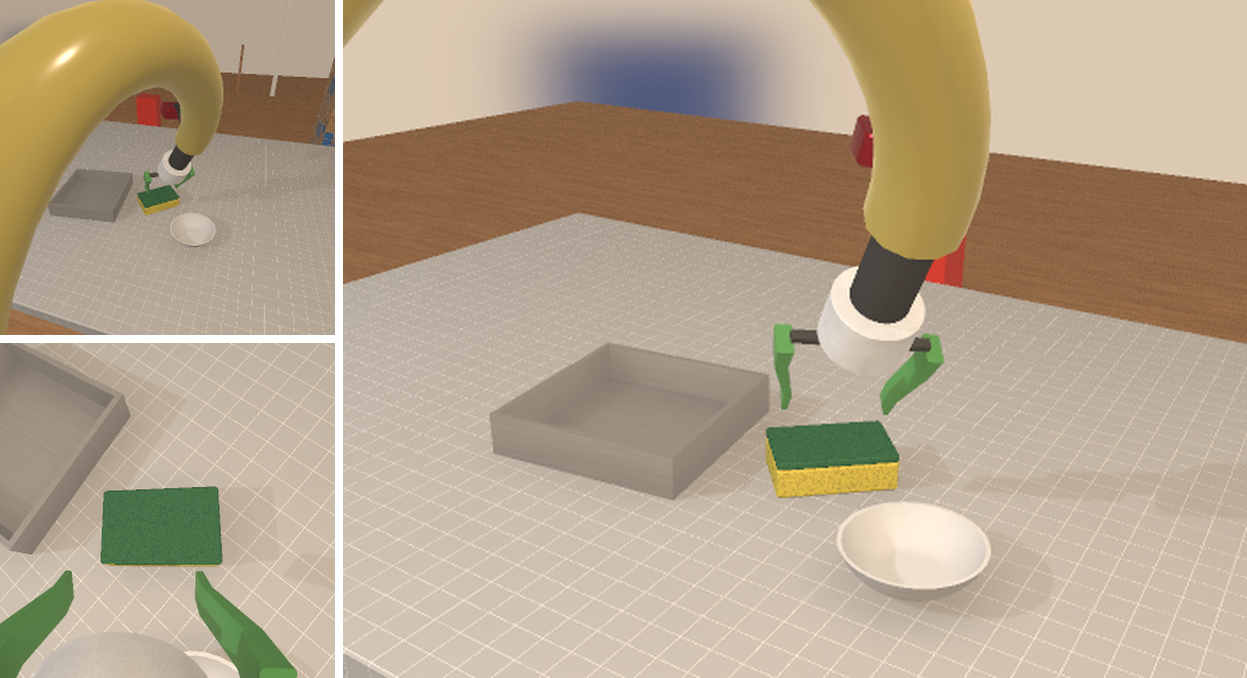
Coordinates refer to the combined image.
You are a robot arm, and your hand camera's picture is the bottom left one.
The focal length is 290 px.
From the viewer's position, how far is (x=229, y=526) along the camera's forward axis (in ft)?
0.857

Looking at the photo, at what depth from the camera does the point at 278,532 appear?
25.7cm

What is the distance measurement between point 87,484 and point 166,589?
126 millimetres

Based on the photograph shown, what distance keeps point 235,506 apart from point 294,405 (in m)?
0.113

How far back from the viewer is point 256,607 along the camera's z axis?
24.4 centimetres

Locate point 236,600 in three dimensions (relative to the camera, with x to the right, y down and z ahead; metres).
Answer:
(0.055, 0.074, 0.246)

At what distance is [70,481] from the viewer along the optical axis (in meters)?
0.259

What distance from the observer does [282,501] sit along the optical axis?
0.263 meters

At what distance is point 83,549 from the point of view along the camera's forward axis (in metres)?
0.265

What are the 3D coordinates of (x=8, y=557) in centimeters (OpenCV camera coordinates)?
(-15.6, 4.6, 26.8)

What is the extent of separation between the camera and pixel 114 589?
10.01 inches

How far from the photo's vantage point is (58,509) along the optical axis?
0.267 meters

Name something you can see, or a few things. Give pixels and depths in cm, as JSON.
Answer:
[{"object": "tray", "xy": [15, 440], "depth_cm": 29.6}, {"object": "sponge", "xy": [161, 527], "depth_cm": 23.4}]
